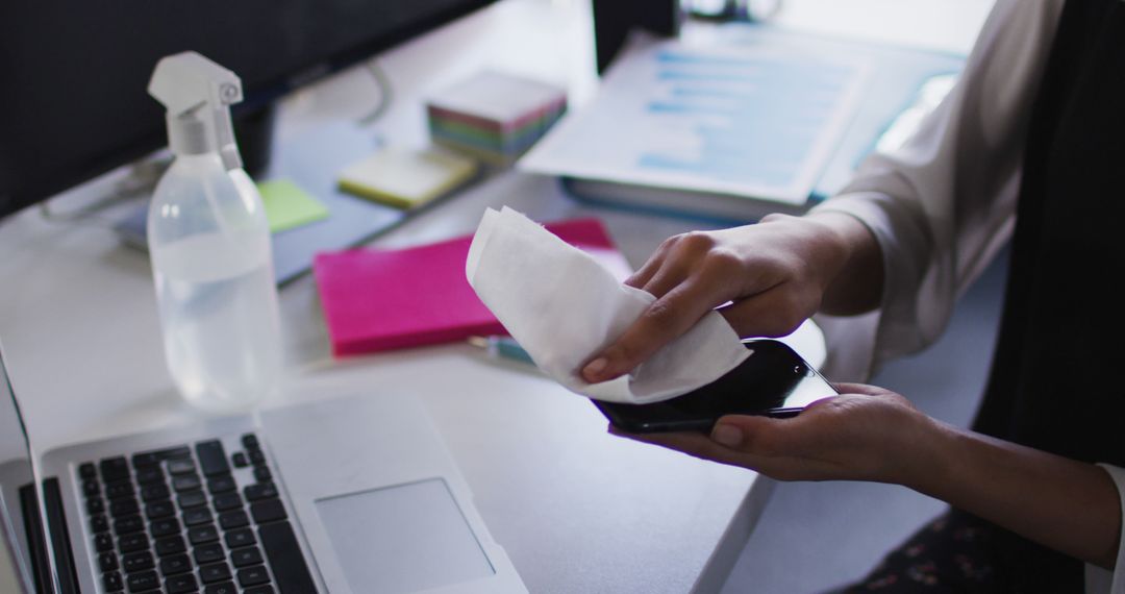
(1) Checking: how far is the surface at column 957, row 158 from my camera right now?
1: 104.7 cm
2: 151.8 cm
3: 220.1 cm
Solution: 1
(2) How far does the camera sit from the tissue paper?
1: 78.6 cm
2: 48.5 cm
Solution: 1
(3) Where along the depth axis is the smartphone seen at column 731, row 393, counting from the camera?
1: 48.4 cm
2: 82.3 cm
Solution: 2
